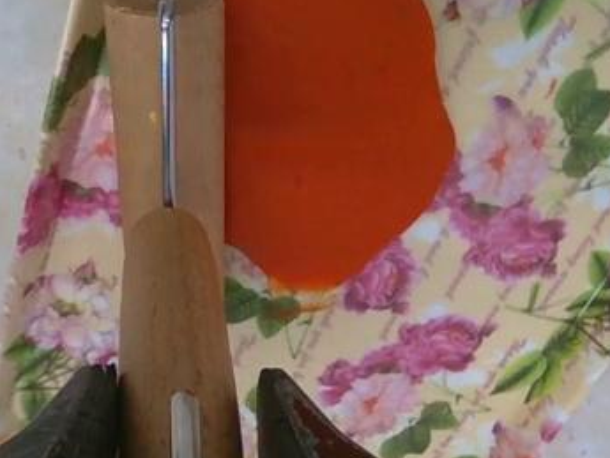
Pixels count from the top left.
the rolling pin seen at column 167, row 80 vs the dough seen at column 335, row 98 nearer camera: the rolling pin
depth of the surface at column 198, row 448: 9.9cm
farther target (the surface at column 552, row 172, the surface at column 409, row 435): the surface at column 409, row 435
